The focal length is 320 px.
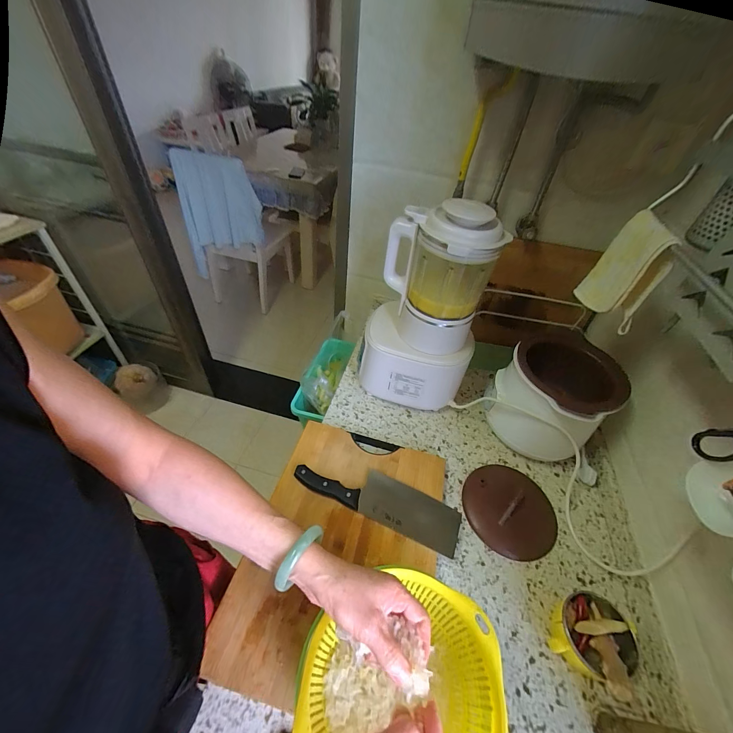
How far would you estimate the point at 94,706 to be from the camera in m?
0.207

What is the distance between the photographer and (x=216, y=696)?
399 mm

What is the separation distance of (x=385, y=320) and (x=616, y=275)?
40.2 centimetres

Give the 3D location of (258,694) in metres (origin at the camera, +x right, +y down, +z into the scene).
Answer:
(-0.132, 0.400, 0.388)

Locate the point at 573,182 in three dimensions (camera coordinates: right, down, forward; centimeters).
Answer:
(44.9, -40.0, 68.8)

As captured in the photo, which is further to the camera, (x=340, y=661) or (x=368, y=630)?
(x=340, y=661)

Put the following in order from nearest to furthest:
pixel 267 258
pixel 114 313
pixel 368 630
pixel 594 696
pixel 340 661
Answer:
pixel 368 630
pixel 340 661
pixel 594 696
pixel 114 313
pixel 267 258

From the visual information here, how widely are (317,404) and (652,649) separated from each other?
69.5 cm

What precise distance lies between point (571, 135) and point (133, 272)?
142.1cm

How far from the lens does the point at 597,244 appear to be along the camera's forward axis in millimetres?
811

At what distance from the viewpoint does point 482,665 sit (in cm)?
37.1

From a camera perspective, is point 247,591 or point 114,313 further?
point 114,313

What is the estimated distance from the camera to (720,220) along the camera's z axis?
42.1cm

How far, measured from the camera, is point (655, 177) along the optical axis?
0.652m

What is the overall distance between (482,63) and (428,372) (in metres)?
0.494

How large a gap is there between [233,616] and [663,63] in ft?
3.375

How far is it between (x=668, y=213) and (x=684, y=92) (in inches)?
9.33

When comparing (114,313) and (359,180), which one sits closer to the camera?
(359,180)

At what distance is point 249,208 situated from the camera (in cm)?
165.0

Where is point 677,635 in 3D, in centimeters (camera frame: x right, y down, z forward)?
(42.6, 36.9, 43.5)

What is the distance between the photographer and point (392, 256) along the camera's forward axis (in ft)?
1.917

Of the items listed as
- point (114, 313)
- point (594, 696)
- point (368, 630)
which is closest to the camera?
point (368, 630)

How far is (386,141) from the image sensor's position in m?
0.694
